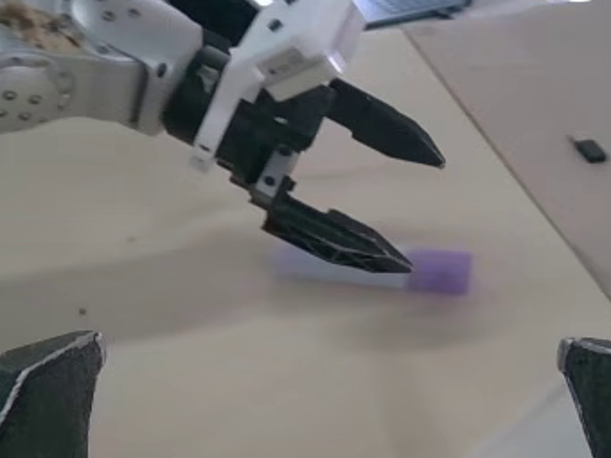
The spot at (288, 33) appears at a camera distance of 30.4 centimetres.
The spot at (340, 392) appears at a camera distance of 33.8 centimetres.
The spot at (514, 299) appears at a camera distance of 38.8 centimetres.
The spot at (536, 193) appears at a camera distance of 46.5 centimetres.
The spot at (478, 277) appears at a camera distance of 40.2 centimetres.
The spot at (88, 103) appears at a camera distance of 32.8 centimetres.
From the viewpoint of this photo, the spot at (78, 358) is 8.7 centimetres away.
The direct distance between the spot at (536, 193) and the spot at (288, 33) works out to 23.1 centimetres.
